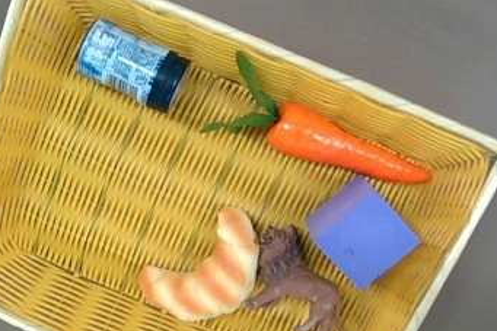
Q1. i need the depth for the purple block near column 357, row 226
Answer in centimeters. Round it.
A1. 44

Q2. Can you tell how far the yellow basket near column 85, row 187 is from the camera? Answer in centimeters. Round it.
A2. 50

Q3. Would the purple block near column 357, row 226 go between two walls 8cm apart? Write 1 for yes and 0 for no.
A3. 1

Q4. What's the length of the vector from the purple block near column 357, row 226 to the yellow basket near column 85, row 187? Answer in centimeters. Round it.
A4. 24

